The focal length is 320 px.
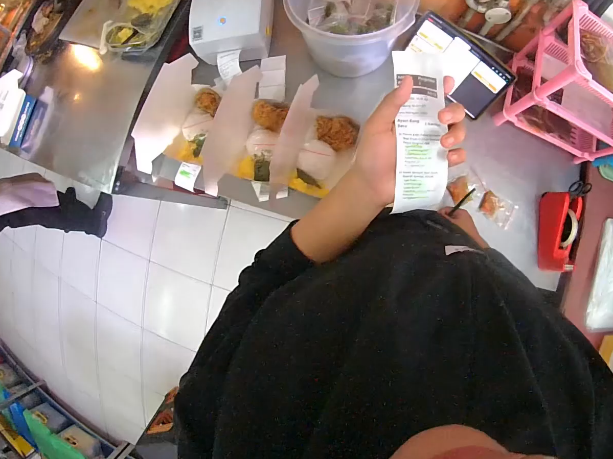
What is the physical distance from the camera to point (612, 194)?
546 millimetres

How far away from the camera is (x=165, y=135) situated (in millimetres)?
653

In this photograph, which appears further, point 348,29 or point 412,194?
point 348,29

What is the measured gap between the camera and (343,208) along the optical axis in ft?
1.140

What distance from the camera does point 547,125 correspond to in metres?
0.581

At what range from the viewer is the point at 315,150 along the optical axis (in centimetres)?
67.5

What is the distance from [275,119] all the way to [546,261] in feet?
2.362

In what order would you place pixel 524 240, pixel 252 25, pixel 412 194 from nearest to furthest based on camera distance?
pixel 412 194
pixel 252 25
pixel 524 240

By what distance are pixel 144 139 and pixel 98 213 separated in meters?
1.319

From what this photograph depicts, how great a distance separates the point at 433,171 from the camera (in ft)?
0.951

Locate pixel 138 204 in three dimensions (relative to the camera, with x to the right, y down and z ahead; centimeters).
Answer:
(-97.2, -12.8, 161.2)

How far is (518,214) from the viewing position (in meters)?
0.637

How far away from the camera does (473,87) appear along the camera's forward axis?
0.591m

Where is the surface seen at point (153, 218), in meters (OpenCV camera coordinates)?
(-0.871, -0.049, 1.621)

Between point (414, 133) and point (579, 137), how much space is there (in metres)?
0.717

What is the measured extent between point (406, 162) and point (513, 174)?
0.522 metres

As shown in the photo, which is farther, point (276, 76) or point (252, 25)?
point (276, 76)

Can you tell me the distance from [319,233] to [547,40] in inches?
25.24

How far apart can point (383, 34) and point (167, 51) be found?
550 millimetres

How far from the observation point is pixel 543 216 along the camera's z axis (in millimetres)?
607

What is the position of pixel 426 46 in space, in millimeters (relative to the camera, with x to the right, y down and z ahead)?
(252, -416, 585)

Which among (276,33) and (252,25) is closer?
(252,25)

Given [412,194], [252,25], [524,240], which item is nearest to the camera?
[412,194]
